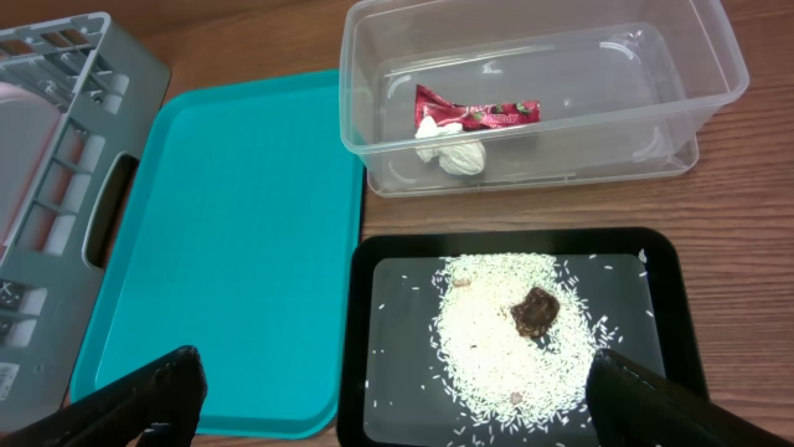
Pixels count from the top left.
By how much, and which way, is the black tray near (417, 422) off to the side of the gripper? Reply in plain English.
For the fingers to line up with the black tray near (417, 422), the hand should shift 0.8 in to the right.
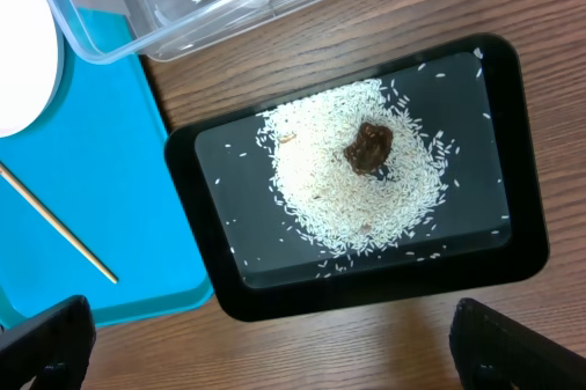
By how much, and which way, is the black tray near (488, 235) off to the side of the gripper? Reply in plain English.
For the fingers to line up with the black tray near (488, 235), the hand should shift 7.2 in to the right.
